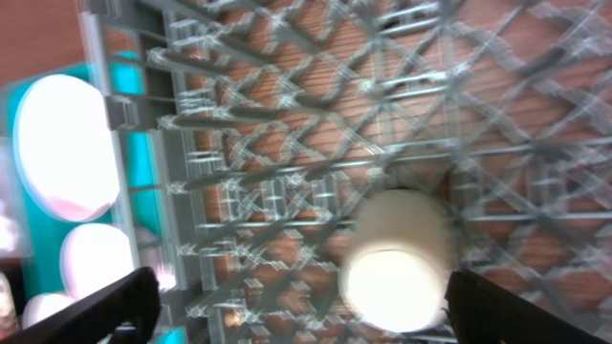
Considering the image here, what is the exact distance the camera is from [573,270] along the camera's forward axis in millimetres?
223

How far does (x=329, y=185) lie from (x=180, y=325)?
19.9cm

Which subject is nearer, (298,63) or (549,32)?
(549,32)

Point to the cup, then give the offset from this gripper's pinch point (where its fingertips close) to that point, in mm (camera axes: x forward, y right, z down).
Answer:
(397,263), offset (71, 50, 15)

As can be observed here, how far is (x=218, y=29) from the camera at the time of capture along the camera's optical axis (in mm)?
301

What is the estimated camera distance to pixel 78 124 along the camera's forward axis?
40.7 cm

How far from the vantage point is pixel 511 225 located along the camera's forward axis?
23.5 cm

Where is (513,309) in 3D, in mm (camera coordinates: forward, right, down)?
(67, 46, 30)

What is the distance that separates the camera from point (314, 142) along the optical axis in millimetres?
288

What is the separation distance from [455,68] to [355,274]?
6.82 inches

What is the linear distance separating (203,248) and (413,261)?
171 millimetres

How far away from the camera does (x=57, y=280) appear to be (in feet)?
1.53

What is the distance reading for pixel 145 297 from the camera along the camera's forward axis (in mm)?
87

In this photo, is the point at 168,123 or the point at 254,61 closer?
the point at 168,123

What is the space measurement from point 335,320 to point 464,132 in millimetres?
206

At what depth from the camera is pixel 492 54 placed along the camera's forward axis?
22.6cm

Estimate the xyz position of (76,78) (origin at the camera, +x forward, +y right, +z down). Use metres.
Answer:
(0.382, -0.282, -0.114)
